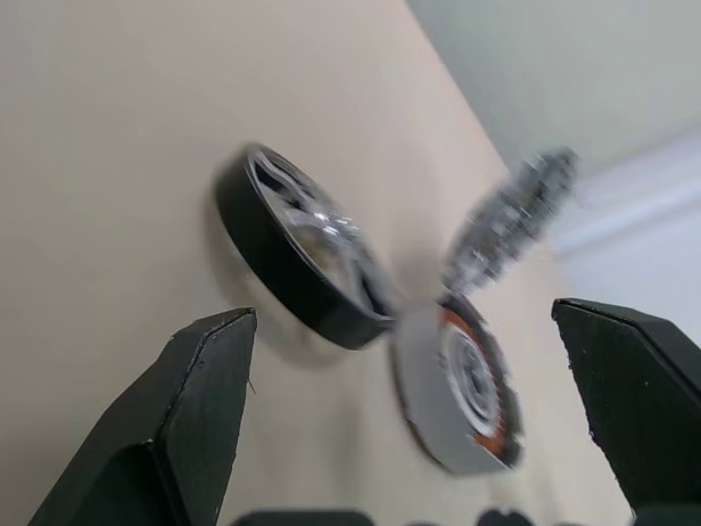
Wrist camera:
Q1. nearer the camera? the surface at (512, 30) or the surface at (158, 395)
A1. The surface at (158, 395)

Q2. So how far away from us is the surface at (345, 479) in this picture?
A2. 5.5 inches

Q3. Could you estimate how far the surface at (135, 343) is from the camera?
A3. 3.9 inches

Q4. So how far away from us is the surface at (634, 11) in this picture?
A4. 31.6 inches

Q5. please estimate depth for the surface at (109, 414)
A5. 2.4 inches

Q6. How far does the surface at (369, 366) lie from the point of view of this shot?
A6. 6.9 inches

